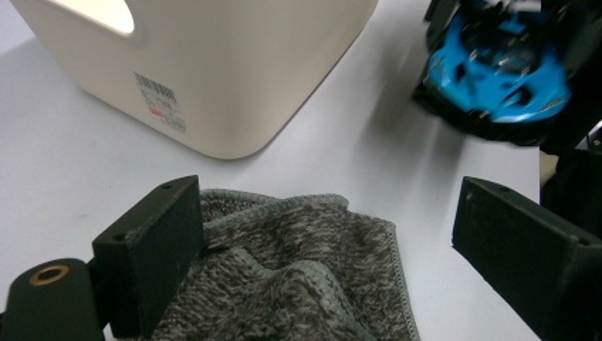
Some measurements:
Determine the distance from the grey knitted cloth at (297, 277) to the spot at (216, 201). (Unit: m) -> 0.070 metres.
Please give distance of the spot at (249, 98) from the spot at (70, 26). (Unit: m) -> 0.097 metres.
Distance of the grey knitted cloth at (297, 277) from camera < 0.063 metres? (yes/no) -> No.
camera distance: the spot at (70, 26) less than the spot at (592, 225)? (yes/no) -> Yes.
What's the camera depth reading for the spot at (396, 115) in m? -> 0.245 metres.
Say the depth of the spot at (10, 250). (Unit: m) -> 0.165 metres.
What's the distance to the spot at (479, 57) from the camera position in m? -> 0.160 metres.
